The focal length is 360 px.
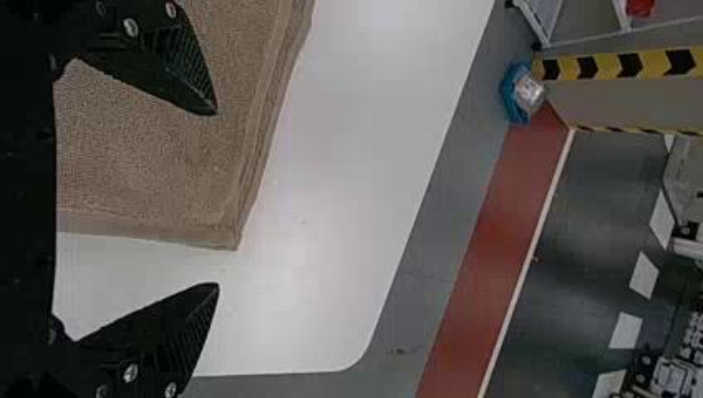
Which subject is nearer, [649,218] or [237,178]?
[237,178]

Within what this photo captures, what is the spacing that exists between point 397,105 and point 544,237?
112.83 inches

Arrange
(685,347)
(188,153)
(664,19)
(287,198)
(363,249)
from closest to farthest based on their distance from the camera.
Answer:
(188,153), (287,198), (363,249), (664,19), (685,347)

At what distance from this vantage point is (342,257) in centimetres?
39.4

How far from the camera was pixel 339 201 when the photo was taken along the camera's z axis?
377 mm

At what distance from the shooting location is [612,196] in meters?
3.803

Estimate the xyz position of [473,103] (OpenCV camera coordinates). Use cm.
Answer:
(60.8, -49.0, 187.6)

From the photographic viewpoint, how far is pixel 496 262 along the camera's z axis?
239.9 cm

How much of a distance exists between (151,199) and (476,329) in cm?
251.4

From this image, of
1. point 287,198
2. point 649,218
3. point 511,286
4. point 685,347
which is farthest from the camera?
point 685,347

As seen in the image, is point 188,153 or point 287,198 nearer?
point 188,153

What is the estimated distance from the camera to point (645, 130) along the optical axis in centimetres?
226.2

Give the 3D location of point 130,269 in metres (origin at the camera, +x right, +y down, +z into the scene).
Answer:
(-0.171, 0.054, 0.269)

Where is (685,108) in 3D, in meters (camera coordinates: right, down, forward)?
(1.761, -0.476, 1.914)

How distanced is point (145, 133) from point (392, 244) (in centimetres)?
28.6

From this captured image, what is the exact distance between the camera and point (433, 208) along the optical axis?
1.834m

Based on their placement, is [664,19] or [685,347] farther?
[685,347]

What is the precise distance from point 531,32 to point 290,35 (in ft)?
7.323

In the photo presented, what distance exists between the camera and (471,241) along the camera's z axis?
213.7cm

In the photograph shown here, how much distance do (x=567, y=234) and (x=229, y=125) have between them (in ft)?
11.452

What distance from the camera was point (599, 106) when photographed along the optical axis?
2.192m

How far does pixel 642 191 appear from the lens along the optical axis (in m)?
4.612

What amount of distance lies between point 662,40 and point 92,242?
90.03 inches
